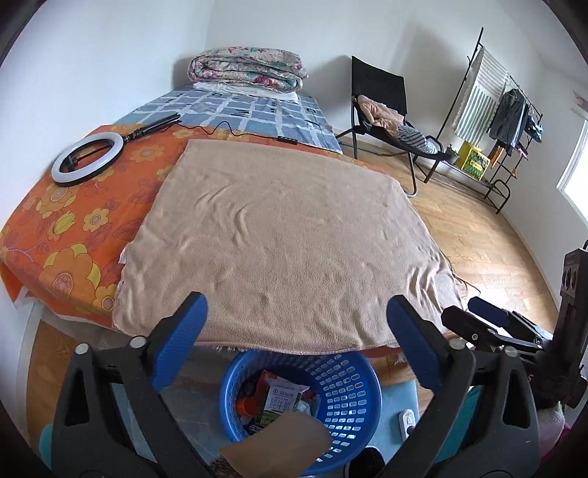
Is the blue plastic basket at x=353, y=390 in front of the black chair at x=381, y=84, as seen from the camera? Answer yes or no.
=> Yes.
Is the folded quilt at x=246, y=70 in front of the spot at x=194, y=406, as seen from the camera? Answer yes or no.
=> No.
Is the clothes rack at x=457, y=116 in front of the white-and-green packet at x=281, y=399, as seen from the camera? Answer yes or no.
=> No.
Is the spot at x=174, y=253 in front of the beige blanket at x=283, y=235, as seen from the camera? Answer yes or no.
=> Yes.
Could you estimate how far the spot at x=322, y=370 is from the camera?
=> 40.0 cm.
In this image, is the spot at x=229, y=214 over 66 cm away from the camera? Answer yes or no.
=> No.
